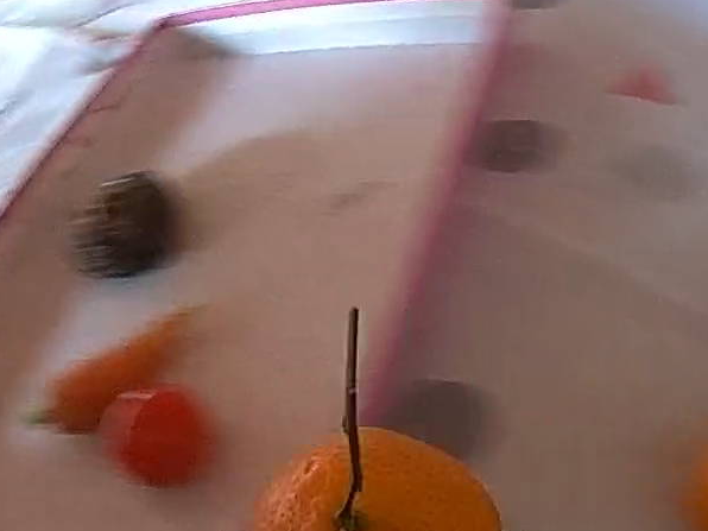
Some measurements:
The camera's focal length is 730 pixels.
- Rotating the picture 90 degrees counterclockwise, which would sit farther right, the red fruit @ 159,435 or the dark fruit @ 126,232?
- the red fruit
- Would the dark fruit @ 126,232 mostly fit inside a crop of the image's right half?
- no
